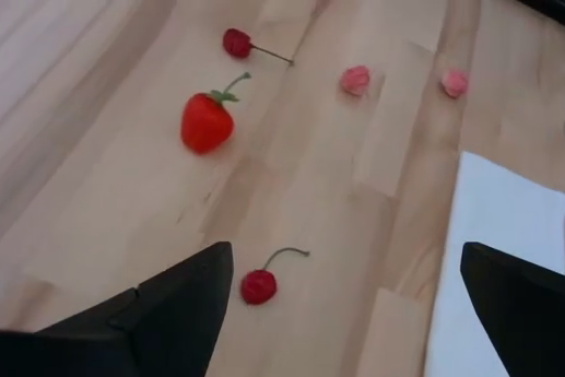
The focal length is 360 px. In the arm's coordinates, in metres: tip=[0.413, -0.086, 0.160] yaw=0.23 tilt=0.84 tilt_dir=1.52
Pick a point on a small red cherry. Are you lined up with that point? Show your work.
Small red cherry: pixel (259, 283)
Where the gripper would land, going straight down: (263, 321)
Offset right in the picture ≈ -0.007 m
Offset up in the picture ≈ 0.023 m
Picture right, in the arm's axes = (cos(yaw), sin(yaw)) = (cos(0.23), sin(0.23)) = (0.974, 0.228)
Picture up, in the arm's axes = (-sin(yaw), cos(yaw)) = (-0.228, 0.974)
Move = offset right × picture right + offset up × picture up = -0.007 × (0.974, 0.228) + 0.023 × (-0.228, 0.974) = (-0.012, 0.021) m
Target = tip + move = (0.413, -0.086) + (-0.012, 0.021) = (0.401, -0.065) m
Length of the move = √((-0.012)² + 0.021²) = 0.024 m
Lined up (within 0.02 m)? 0.024 ≥ 0.02, so no
